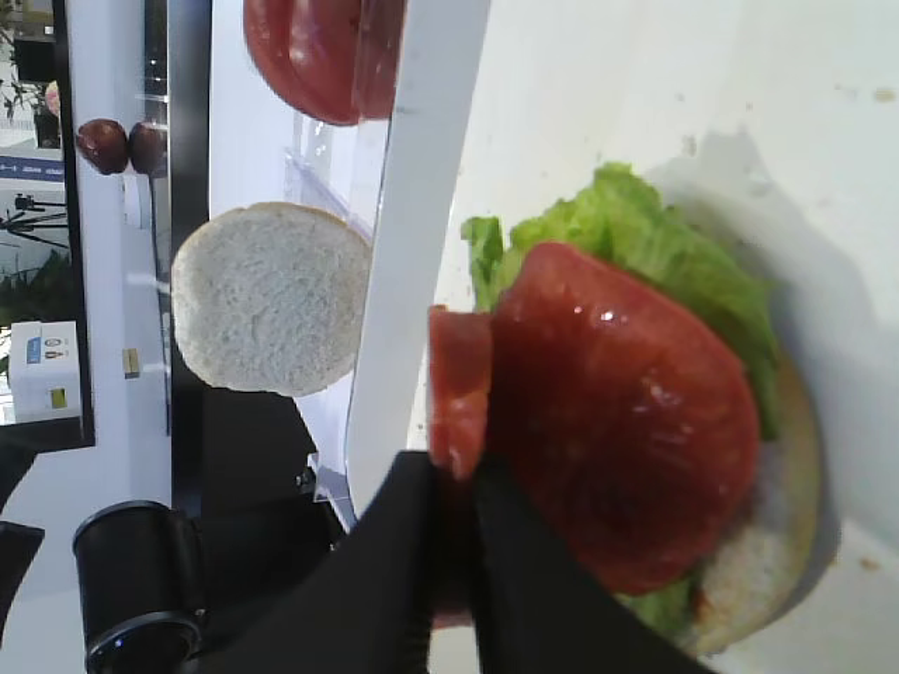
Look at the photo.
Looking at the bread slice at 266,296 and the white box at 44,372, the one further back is the white box.
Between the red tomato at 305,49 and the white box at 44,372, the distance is 1.809 metres.
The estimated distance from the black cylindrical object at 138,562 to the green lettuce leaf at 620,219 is 0.405 metres.
